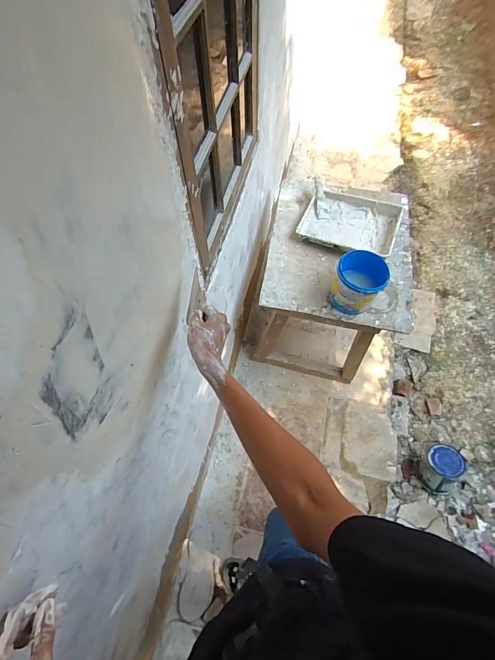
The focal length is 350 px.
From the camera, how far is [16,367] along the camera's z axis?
1.072 ft

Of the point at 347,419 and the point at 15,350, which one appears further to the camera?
the point at 347,419

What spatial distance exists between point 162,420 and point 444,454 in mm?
1316

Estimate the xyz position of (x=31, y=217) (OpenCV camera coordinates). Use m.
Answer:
(-0.190, -0.099, 0.309)

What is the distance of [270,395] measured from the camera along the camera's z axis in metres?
1.62

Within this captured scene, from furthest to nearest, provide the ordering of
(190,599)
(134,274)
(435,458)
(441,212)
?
(441,212) → (435,458) → (190,599) → (134,274)

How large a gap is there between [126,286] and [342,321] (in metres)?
0.88

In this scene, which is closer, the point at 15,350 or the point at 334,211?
the point at 15,350

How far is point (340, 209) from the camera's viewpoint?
4.713ft

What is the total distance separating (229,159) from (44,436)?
0.88 meters

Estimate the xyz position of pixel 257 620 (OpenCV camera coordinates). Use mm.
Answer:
(12, 358, 433)

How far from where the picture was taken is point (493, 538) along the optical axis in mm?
1520

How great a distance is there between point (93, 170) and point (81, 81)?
7.8 centimetres

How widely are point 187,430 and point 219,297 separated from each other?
1.341ft

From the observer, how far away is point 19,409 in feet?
1.12

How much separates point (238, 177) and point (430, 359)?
1.45 metres

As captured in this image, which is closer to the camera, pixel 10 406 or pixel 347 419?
pixel 10 406

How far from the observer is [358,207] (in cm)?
144.1

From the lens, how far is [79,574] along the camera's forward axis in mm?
539

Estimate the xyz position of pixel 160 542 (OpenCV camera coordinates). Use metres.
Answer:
(-0.242, 0.593, 0.979)

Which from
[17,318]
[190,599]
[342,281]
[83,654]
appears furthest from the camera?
[190,599]

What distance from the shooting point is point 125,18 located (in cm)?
38.9

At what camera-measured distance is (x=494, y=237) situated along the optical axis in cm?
234.4
